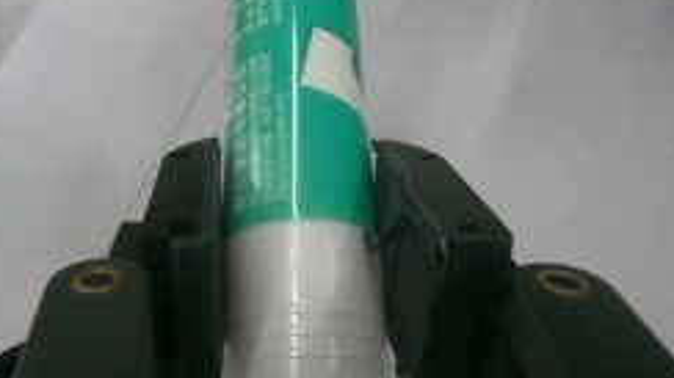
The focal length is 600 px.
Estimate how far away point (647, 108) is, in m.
0.189
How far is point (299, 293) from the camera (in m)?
0.079
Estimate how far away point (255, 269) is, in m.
0.082
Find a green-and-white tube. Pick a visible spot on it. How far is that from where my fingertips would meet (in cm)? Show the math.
Where the fingertips would meet: pixel (283, 222), depth: about 10.8 cm
Green-and-white tube: pixel (307, 337), depth: about 7.8 cm
Ahead = object depth - fingertip depth = 7.8 - 10.8 = -3.0 cm
Right of the fingertips: about 0.2 cm
Down from the fingertips: about 1.6 cm
Distance = sqrt(ahead^2 + right^2 + down^2) = sqrt((-3.0)^2 + 0.2^2 + 1.6^2) = 3.4 cm
